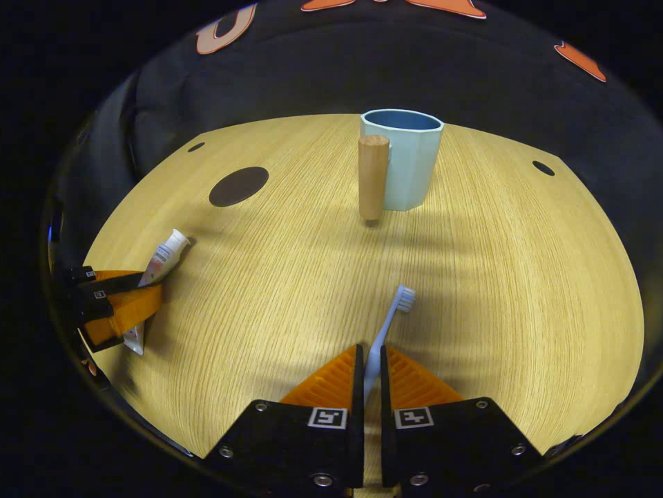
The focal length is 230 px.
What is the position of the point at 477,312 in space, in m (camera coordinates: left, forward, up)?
(-0.108, 0.132, -0.055)

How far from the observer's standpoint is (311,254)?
18.7 centimetres

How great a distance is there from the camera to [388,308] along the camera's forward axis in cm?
14.9

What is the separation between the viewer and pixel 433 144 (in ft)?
0.479

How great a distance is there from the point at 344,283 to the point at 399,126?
0.173 metres

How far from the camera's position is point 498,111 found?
0.263 meters

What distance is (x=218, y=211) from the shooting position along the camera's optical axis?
0.802 ft

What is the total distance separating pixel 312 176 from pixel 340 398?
25.3 cm

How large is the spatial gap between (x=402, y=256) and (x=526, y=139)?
0.483m

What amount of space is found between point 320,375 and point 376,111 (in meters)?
0.236

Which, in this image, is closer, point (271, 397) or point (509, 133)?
point (271, 397)

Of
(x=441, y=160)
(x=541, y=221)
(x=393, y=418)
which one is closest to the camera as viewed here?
(x=393, y=418)

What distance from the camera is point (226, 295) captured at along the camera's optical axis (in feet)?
0.566

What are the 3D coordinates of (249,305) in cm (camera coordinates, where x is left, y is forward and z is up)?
(6.7, 16.4, -5.0)

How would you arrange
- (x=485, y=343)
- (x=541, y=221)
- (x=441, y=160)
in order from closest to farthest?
1. (x=485, y=343)
2. (x=541, y=221)
3. (x=441, y=160)

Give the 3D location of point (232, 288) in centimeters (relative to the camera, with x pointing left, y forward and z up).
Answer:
(8.8, 17.6, -3.8)

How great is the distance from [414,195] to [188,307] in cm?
24.6

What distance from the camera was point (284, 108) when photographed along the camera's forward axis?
1.470 feet

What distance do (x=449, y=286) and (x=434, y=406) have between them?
11.4 centimetres

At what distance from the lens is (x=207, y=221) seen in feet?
0.775

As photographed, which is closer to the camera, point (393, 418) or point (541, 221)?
point (393, 418)

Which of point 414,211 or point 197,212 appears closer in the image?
point 414,211

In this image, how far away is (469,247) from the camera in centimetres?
16.9
